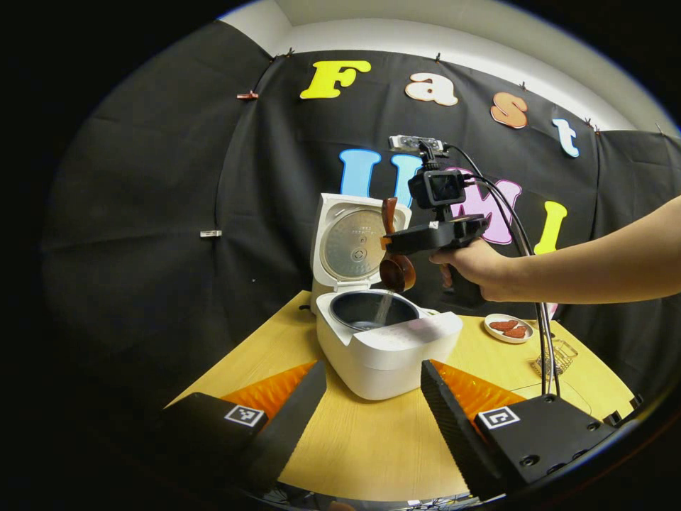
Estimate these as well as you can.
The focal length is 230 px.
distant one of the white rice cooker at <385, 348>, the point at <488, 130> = The point at <488, 130>.
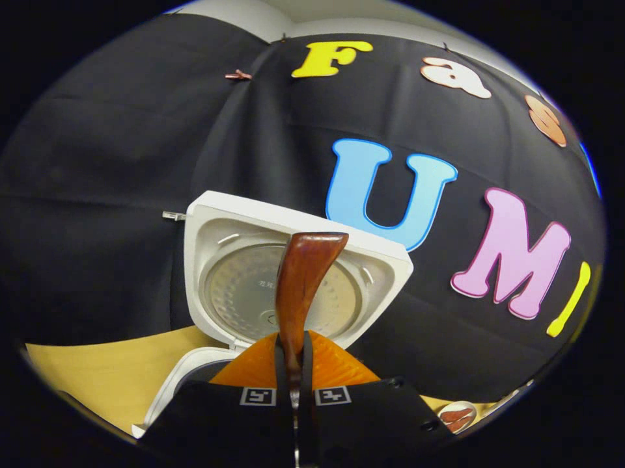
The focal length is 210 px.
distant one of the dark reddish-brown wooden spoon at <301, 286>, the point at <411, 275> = The point at <411, 275>.
